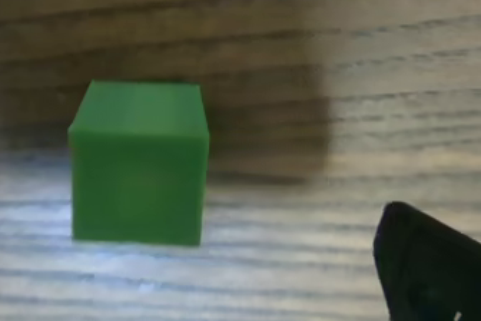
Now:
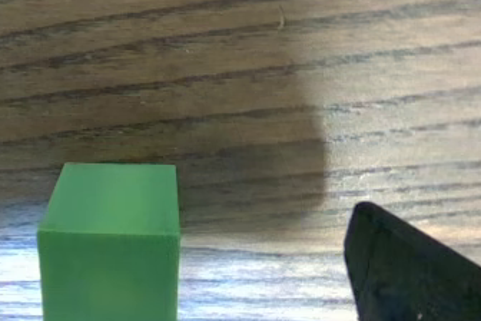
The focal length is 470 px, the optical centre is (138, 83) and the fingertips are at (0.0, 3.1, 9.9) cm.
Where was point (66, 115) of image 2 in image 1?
[91, 33]
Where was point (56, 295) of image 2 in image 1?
[85, 195]
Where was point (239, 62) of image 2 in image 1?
out of view
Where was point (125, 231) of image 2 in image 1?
[155, 132]
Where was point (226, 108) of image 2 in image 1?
[252, 29]
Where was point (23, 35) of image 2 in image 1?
out of view
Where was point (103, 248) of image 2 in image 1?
[133, 148]
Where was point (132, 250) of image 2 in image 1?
[161, 149]
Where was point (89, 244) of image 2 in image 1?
[120, 143]
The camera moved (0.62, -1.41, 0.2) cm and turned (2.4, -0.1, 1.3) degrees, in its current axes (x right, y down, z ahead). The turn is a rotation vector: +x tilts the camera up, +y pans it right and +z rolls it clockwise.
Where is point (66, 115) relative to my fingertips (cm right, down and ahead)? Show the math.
Same point in image 1: (91, 33)
Lens distortion: small
Corrected for the turn = (91, 33) rotated by (-2.4, 0.1, -1.3) degrees = (91, 54)
Shift in y = 54 - 115 = -61 px
Pixels from centre = 54 - 83 = -29 px
Depth = (focal length × move down - pixels from centre × move ahead) / shift = (470 × (-1.41) - (-29) × 0.2) / (-61) = (-662.7 - (-5.8)) / (-61) = -656.9 / (-61) = 10.8 cm
Right of the camera = (x - centre x) × depth / focal length = (66 - 138) × 10.8 / 470 = -1.7 cm
Down from the camera = (y - centre y) × depth / focal length = (115 - 83) × 10.8 / 470 = 0.7 cm
Offset = (right, down, depth) - fingertips = (-1.7, 0.7, 10.8) - (0.0, 3.1, 9.9) = (-1.7, -2.4, 0.9) cm
Between the fingers? no
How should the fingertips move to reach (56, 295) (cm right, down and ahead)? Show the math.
Same point in image 1: (85, 195)
Lens distortion: small
Corrected for the turn = (85, 195) rotated by (-2.4, 0.1, -1.3) degrees = (88, 217)
Shift in y = 217 - 295 = -78 px
Pixels from centre = 217 - 83 = 134 px
Depth = (focal length × move down - pixels from centre × move ahead) / shift = (470 × (-1.41) - 134 × 0.2) / (-78) = (-662.7 - 26.8) / (-78) = -689.5 / (-78) = 8.8 cm
Right of the camera = (x - centre x) × depth / focal length = (56 - 138) × 8.8 / 470 = -1.5 cm
Down from the camera = (y - centre y) × depth / focal length = (295 - 83) × 8.8 / 470 = 4.0 cm
Offset = (right, down, depth) - fingertips = (-1.5, 4.0, 8.8) - (0.0, 3.1, 9.9) = (-1.5, 0.9, -1.1) cm
Between the fingers? yes
